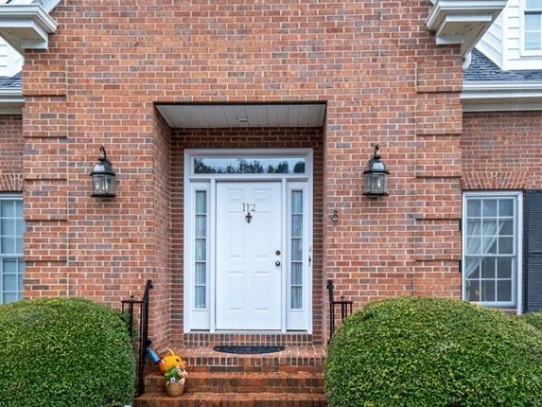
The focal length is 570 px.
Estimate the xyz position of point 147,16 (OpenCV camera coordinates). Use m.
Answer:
(-1.43, -2.16, 6.33)

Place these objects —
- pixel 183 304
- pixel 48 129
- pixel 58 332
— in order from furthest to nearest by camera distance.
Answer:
1. pixel 183 304
2. pixel 48 129
3. pixel 58 332

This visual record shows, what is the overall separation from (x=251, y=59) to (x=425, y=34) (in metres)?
1.98

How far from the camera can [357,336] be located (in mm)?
5405

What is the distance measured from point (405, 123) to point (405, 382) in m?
2.88

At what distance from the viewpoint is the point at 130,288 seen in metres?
6.49

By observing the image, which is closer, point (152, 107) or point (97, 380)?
point (97, 380)

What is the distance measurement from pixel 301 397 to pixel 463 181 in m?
4.25

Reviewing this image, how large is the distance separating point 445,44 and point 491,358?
338 cm

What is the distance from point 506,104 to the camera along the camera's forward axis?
339 inches

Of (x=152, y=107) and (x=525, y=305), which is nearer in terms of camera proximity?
(x=152, y=107)

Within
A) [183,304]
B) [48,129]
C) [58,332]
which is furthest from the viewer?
[183,304]

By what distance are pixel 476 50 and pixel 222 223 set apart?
5.32 metres

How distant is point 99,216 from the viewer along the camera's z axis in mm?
6436

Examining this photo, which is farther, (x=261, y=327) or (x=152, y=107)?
(x=261, y=327)

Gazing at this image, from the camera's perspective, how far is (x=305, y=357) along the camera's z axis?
683 centimetres

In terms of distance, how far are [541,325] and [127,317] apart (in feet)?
14.9

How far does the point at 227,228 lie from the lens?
786 cm

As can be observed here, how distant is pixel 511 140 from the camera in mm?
8751

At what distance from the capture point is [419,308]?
5.51m

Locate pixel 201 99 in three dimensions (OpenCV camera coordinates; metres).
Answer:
(-0.80, -1.19, 6.42)

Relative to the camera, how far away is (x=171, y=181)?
7.68 metres

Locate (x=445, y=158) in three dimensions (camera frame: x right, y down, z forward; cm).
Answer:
(192, -52, 659)
